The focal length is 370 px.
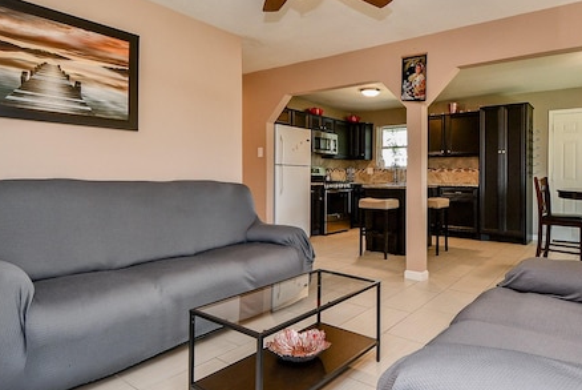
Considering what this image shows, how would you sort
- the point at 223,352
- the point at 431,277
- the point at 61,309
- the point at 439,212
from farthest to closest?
the point at 439,212 → the point at 431,277 → the point at 223,352 → the point at 61,309

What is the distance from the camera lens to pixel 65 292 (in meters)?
2.04

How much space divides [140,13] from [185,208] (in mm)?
1652

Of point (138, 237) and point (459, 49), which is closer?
point (138, 237)

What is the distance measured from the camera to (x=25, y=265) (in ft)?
7.48

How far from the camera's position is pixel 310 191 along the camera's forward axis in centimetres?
617

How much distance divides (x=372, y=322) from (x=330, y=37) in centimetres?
278

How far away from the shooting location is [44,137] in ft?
9.12

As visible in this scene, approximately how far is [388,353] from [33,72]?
2.87 meters

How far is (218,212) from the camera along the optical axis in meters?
3.23

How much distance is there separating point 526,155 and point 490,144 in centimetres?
54

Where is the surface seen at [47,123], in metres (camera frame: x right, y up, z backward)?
(-1.63, 0.50, -2.78)

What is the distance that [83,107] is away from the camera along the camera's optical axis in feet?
9.52

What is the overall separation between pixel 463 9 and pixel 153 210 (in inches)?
117

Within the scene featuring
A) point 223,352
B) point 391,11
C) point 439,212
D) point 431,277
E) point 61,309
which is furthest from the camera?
point 439,212

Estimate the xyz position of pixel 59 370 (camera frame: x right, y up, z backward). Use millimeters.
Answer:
(-1022, -782, -1907)

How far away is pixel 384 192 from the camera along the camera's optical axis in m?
4.81

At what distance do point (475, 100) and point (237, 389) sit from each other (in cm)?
626

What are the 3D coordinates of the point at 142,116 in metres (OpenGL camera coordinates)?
(-1.20, 0.66, -3.26)

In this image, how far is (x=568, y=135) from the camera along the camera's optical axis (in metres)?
5.29

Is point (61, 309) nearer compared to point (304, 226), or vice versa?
point (61, 309)

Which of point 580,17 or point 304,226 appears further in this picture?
point 304,226

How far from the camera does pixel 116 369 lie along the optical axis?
6.85ft
